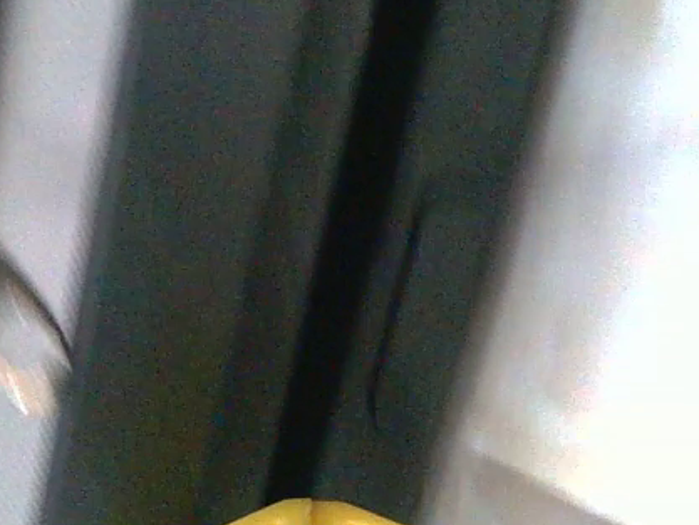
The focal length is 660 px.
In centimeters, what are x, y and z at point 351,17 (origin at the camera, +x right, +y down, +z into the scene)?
(0.0, -3.1, 8.5)

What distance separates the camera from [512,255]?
122mm

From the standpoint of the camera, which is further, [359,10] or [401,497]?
[401,497]

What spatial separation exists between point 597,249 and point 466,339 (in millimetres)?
30

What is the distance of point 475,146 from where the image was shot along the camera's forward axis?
110mm

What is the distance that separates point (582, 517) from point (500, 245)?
48 mm

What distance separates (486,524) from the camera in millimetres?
114

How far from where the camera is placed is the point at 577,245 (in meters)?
0.107

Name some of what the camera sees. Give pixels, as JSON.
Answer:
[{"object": "dark band", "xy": [277, 212]}]

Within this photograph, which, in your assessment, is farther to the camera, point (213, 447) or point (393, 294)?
point (393, 294)

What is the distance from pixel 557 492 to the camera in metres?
0.101

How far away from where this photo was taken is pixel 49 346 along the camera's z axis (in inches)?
3.15

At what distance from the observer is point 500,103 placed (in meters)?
0.111

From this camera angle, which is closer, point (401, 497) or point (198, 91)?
point (198, 91)

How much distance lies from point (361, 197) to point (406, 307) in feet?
0.070

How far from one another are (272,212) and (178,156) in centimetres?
1.4

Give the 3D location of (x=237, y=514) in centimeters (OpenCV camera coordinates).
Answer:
(-1.6, 3.5, 9.0)

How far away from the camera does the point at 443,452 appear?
0.130 meters
